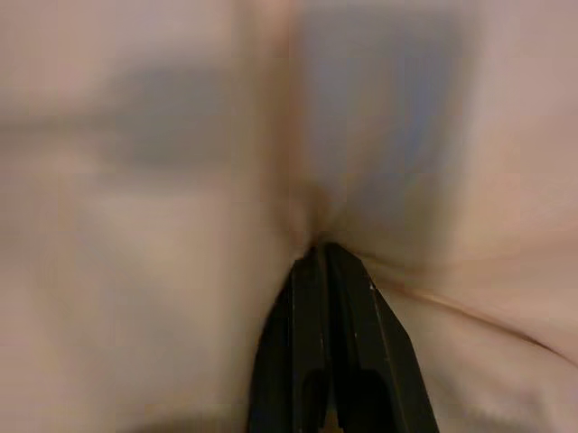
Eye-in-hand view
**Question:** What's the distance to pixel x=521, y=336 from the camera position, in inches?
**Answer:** 3.9 inches

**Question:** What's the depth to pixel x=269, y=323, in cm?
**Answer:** 7.4 centimeters

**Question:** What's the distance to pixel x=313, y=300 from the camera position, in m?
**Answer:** 0.078 meters

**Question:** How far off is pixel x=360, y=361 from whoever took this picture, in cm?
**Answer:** 6.6 centimeters

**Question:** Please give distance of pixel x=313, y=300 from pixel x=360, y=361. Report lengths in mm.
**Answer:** 16 millimeters

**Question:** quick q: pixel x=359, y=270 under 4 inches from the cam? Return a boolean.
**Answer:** true

